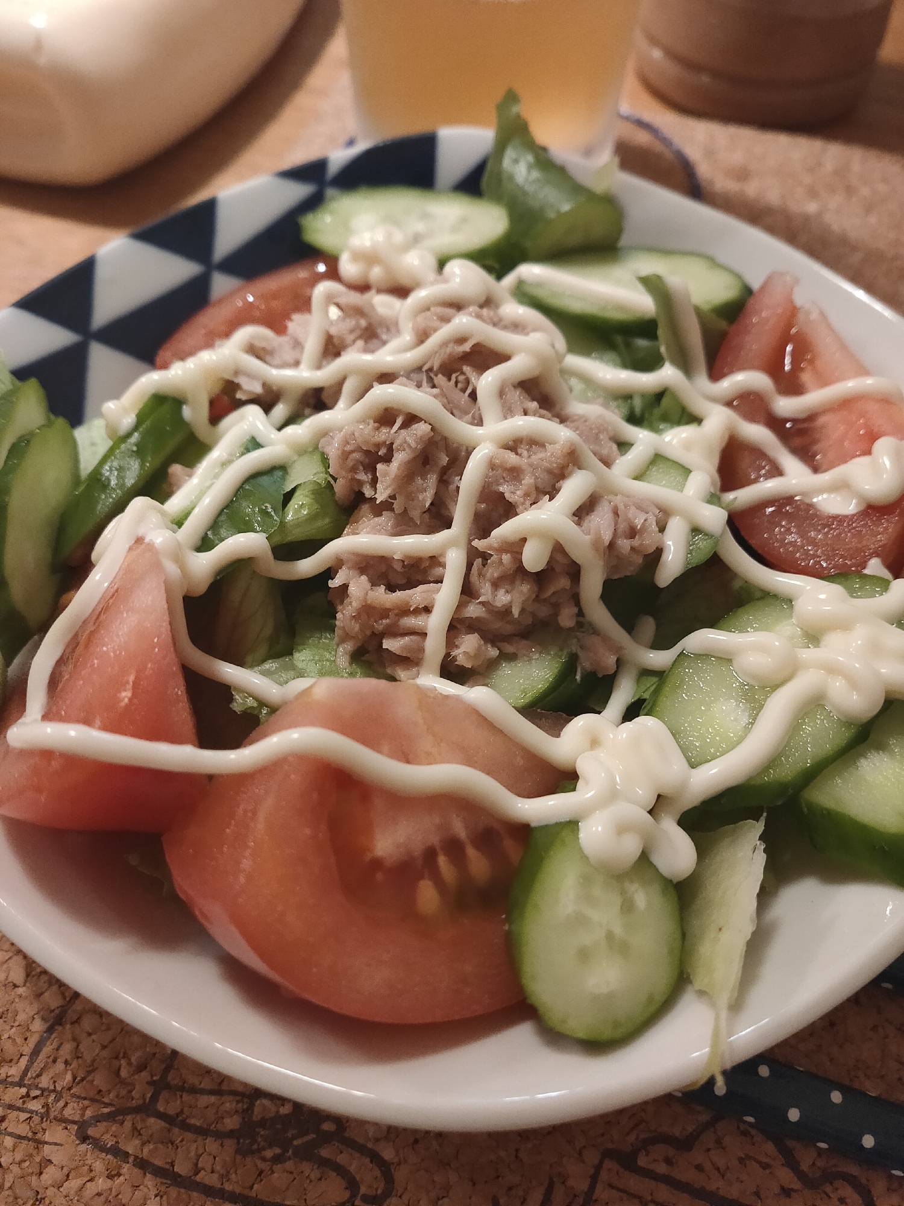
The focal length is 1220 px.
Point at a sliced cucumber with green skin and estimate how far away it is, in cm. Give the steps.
Pixel: (624, 276)
Edges: (516, 290), (745, 283)
Size in the image = √((745 − 516)² + (290 − 283)²) = 229 px
Actual size ≈ 5.1 cm
Distance = focal length × actual size / size in the image = 1220 × 5.1 / 229 = 27.2 cm
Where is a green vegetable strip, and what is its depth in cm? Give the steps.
Pixel: (123, 471)
Edges: (56, 559), (179, 401)
Size in the image = √((179 − 56)² + (559 − 401)²) = 200 px
Actual size ≈ 3.7 cm
Distance = focal length × actual size / size in the image = 1220 × 3.7 / 200 = 22.6 cm
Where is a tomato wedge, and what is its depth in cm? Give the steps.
Pixel: (366, 860)
Edges: (164, 838), (511, 878)
Size in the image = √((511 − 164)² + (878 − 838)²) = 349 px
Actual size ≈ 5.3 cm
Distance = focal length × actual size / size in the image = 1220 × 5.3 / 349 = 18.5 cm
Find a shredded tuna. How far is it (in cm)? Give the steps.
Pixel: (428, 500)
Edges: (348, 294), (583, 670)
Size in the image = √((583 − 348)² + (670 − 294)²) = 443 px
Actual size ≈ 7.8 cm
Distance = focal length × actual size / size in the image = 1220 × 7.8 / 443 = 21.5 cm
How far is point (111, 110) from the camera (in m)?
0.344
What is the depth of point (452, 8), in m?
0.294
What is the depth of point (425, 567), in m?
0.213
